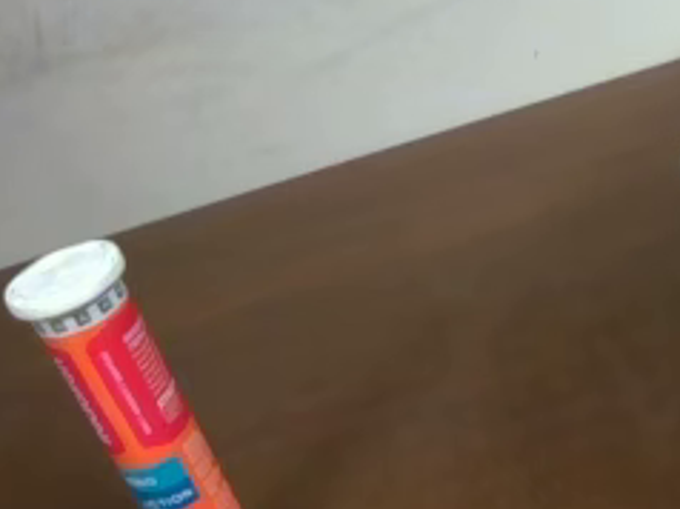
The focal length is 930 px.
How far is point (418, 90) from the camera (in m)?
0.623
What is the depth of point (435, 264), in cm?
48.7
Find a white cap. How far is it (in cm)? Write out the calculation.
Location: (78, 270)
Edge pixels: (6, 304), (122, 257)
Span in the image = √((122 − 6)² + (304 − 257)²) = 125 px
Physical span ≈ 3.4 cm
Distance from the camera = focal length × physical span / span in the image = 930 × 3.4 / 125 = 25.3 cm
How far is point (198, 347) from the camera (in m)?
0.477
